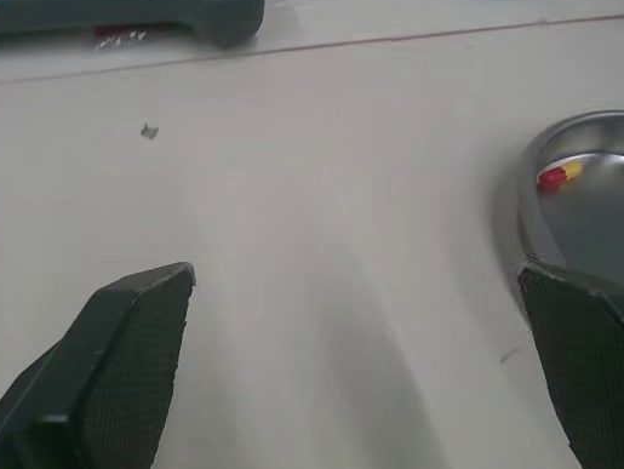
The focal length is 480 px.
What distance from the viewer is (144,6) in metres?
0.240

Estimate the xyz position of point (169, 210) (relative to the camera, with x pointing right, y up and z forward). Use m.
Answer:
(-0.057, 0.010, 0.191)

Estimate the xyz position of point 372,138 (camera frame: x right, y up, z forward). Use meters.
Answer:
(0.029, 0.045, 0.224)

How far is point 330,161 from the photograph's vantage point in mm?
213

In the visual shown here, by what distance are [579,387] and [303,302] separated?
0.332 feet

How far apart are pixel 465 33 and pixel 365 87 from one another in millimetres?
89

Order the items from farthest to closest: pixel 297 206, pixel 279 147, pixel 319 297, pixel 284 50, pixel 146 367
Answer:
pixel 284 50
pixel 279 147
pixel 297 206
pixel 319 297
pixel 146 367

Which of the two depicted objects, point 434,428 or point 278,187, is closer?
point 434,428

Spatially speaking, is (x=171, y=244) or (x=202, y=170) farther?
(x=202, y=170)

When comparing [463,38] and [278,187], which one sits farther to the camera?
[463,38]

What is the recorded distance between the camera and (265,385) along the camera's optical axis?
0.485 ft

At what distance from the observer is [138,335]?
0.240ft

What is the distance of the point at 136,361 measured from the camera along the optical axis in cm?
7.2

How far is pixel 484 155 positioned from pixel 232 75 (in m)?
0.134

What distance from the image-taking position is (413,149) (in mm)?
220

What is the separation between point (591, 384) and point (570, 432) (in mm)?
12

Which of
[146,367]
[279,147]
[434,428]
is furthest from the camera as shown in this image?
[279,147]

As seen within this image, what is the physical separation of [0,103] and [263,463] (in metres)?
0.212

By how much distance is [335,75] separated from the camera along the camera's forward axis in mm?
255

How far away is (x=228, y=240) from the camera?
183 millimetres

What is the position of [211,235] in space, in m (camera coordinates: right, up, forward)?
(-0.039, -0.001, 0.184)

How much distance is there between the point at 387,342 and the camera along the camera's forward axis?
15.9 centimetres

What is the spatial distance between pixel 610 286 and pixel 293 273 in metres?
0.112
